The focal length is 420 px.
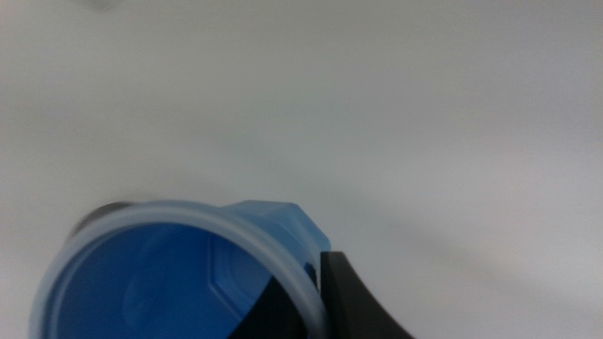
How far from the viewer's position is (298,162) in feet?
0.90

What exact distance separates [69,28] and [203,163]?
0.15m

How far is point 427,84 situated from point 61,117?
0.26 m

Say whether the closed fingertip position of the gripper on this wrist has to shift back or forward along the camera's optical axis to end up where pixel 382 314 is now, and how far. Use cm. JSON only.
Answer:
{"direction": "back", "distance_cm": 3.6}

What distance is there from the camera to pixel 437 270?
0.25 meters

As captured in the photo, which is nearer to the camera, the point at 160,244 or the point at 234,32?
the point at 160,244

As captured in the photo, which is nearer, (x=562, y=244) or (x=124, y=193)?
(x=562, y=244)

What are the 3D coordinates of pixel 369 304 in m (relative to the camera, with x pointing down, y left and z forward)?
(0.027, -0.015, 0.087)

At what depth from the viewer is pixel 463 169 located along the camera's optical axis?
0.26 meters

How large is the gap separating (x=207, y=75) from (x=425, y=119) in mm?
147

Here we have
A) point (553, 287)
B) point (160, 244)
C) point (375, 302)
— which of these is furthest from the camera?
point (553, 287)

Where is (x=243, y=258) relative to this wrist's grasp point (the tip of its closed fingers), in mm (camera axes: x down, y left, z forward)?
(3, 28, 54)

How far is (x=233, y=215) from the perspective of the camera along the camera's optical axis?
0.25 meters

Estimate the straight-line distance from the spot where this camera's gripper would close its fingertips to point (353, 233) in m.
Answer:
0.15

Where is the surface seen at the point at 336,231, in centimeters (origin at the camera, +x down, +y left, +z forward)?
(3.7, -2.6, 26.5)

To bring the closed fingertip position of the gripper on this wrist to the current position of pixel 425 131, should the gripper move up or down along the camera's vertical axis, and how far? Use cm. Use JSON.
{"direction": "up", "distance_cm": 5.7}

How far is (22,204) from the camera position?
30.7cm

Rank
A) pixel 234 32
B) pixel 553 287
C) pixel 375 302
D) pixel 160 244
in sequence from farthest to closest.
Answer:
pixel 234 32, pixel 553 287, pixel 160 244, pixel 375 302

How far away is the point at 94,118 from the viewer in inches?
11.98

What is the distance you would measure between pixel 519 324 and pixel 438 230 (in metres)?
0.07

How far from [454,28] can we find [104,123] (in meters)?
0.24

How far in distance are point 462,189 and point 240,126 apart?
0.476 feet

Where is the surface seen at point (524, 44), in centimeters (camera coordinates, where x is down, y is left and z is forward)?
(-7.6, -13.7, 25.5)

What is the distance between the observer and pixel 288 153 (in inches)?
10.89

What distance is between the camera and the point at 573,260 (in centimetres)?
23.7

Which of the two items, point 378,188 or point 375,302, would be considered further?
point 378,188

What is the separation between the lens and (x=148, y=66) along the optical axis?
302 mm
